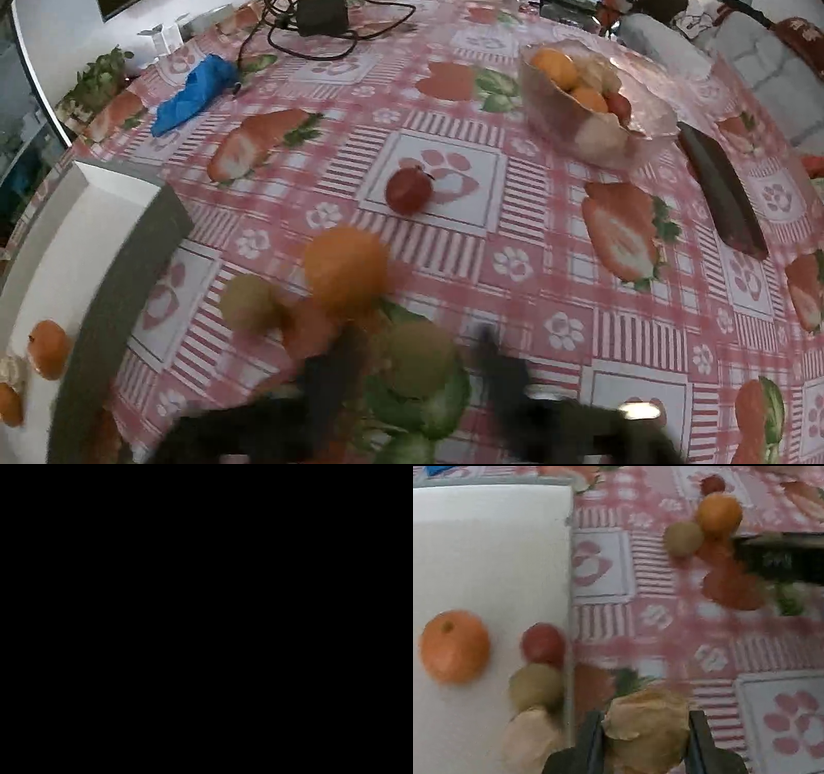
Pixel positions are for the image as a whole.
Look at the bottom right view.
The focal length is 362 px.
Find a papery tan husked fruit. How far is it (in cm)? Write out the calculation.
Location: (646, 742)
Edge pixels: (604, 731), (688, 731)
Span in the image = 688 - 604 = 84 px
Real span ≈ 2.5 cm
Depth = focal length × real span / span in the image = 362 × 2.5 / 84 = 10.8 cm
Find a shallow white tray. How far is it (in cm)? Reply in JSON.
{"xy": [445, 512], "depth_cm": 23.5}
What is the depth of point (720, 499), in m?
0.258
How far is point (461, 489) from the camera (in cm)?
22.4
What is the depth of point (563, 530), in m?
0.249
